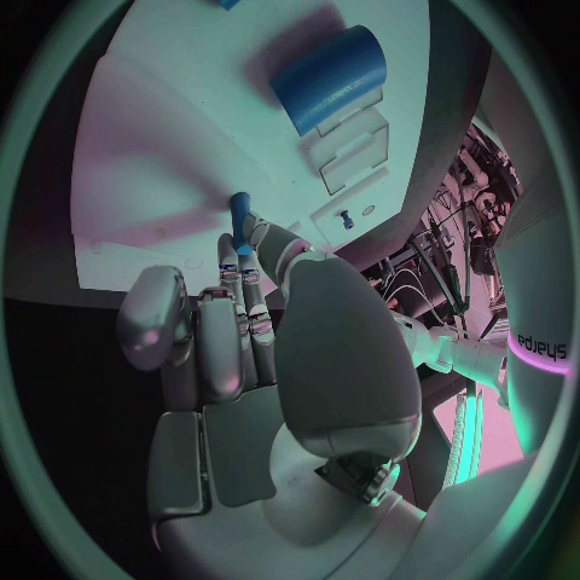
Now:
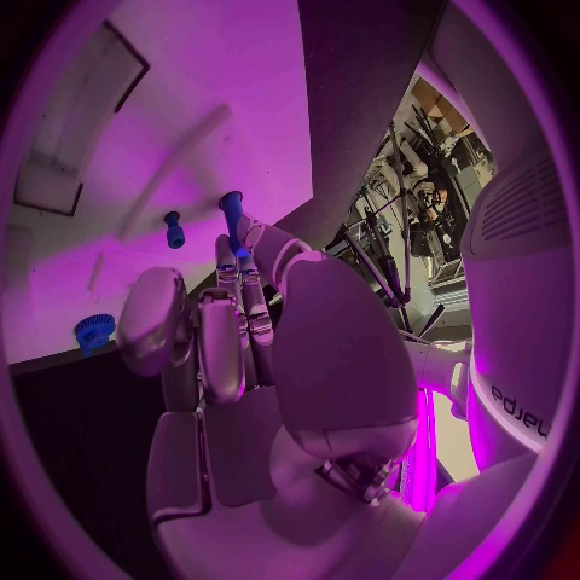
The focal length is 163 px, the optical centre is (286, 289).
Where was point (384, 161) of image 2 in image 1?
[447, 171]
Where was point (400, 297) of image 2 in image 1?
[460, 305]
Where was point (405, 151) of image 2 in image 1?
[465, 160]
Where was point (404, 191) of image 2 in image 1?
[464, 201]
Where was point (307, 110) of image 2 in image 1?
[411, 167]
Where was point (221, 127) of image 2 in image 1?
[381, 175]
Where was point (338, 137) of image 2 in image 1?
[422, 176]
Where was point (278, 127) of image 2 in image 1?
[398, 175]
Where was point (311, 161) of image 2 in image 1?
[406, 190]
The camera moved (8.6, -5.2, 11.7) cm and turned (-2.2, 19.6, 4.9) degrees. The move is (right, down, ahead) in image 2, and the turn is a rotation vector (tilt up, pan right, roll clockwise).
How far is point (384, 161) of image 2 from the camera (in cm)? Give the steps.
Match in image 1: (447, 171)
Lens distortion: too large to triangulate
Depth by eye ≈ 188.8 cm
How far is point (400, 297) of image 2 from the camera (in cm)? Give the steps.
Match in image 1: (460, 305)
Lens distortion: too large to triangulate
Depth by eye ≈ 60.0 cm
